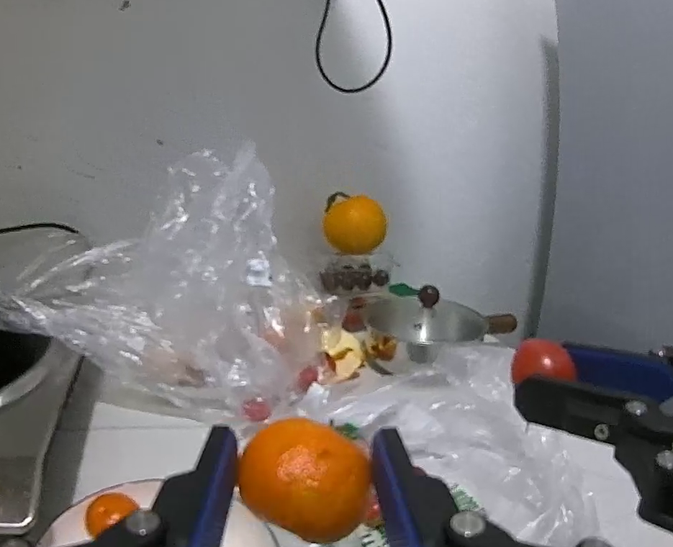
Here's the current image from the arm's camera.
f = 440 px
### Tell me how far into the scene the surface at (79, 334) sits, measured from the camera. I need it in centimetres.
40.1

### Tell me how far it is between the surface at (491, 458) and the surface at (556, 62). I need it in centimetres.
97.8

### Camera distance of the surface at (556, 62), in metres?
0.913

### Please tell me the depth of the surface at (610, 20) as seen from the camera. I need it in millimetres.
525

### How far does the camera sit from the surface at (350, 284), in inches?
27.0

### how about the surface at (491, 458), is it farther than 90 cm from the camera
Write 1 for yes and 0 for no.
0

